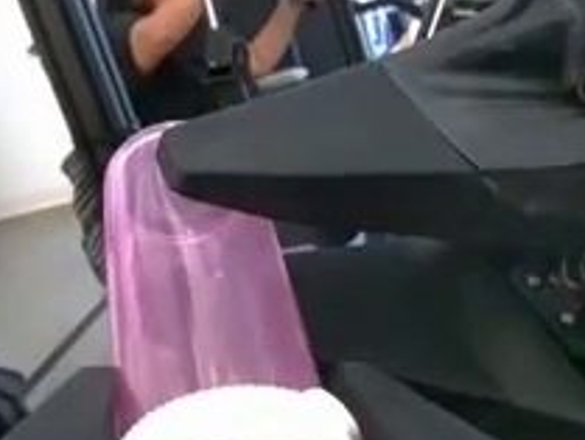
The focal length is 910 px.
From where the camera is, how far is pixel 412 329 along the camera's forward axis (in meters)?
0.143

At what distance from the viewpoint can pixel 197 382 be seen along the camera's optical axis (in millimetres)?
97

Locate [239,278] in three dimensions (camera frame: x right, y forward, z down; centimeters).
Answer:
(-0.7, 10.9, 0.7)

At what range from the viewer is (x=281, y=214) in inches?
4.70

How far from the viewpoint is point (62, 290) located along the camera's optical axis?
368.2 cm

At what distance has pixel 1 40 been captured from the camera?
4475 mm

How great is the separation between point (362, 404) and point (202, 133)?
44mm

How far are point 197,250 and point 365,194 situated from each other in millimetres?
22

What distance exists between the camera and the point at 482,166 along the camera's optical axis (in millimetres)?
116

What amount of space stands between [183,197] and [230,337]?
0.025 m

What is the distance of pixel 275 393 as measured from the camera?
0.290 ft

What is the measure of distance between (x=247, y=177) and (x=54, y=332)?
3.324 metres

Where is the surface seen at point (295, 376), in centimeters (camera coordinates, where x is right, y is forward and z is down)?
(0.0, 9.9, 1.7)

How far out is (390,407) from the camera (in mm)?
93

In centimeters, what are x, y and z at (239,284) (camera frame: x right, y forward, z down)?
(-0.7, 10.8, 0.8)

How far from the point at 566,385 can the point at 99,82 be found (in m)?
0.435

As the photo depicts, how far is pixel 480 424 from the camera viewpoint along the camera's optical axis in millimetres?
139
